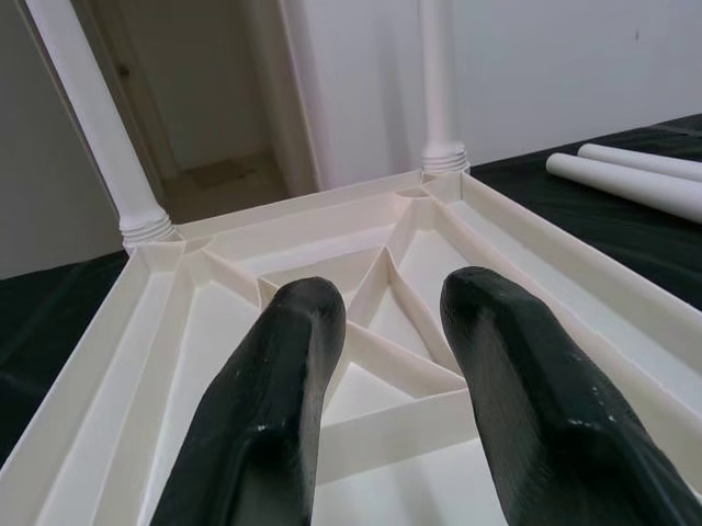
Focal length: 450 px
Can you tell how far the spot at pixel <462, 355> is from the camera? About 9.3cm
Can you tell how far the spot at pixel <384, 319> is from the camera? About 29.3cm
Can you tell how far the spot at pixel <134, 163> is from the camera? About 40.2cm
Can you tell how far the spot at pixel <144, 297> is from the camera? About 37.5cm
